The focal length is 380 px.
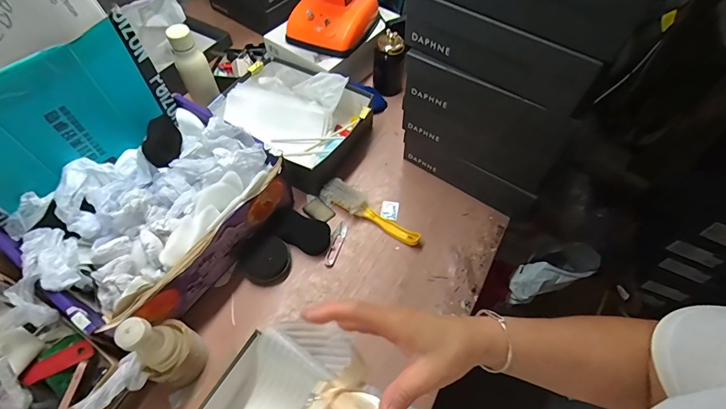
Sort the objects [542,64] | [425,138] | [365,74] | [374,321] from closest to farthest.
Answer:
[374,321] → [542,64] → [425,138] → [365,74]

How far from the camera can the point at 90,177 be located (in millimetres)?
640

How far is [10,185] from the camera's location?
1.998 feet

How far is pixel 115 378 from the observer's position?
1.725 feet

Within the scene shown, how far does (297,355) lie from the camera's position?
1.827 feet

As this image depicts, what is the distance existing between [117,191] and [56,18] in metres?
0.266

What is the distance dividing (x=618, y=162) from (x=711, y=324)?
1026 millimetres

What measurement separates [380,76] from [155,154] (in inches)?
21.52

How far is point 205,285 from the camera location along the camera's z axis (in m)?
0.681

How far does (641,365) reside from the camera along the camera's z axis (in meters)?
0.345

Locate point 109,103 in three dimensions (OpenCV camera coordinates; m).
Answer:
(-0.435, -0.173, 0.652)

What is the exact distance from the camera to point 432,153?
0.793 metres

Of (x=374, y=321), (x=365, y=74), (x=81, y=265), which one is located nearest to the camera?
(x=374, y=321)

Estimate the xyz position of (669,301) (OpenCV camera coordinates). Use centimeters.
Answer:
(85.7, 27.0, 105.7)

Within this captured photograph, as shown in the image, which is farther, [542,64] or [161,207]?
[161,207]

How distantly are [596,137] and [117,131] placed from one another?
122.2 centimetres

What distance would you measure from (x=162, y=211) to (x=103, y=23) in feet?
1.015

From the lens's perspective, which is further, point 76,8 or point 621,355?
point 76,8

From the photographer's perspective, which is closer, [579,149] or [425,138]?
[425,138]

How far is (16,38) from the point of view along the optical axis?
0.523 metres

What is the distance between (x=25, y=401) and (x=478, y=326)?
24.28 inches

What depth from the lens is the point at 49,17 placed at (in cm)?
53.4

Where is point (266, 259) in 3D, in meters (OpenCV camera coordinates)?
(-0.181, 0.103, 0.713)
